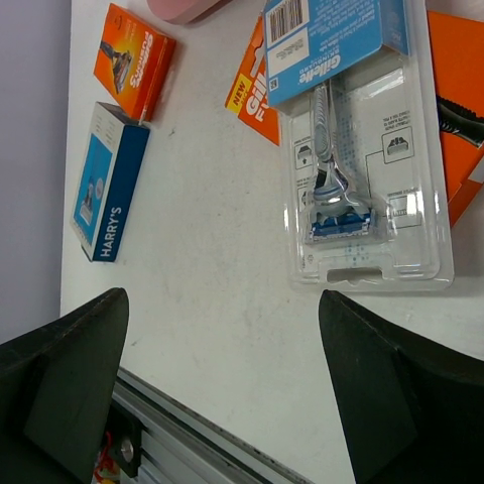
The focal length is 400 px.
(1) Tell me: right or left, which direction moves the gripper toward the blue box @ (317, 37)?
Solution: right
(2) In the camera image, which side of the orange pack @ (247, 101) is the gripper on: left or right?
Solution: left
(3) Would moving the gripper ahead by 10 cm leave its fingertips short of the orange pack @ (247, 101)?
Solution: Yes
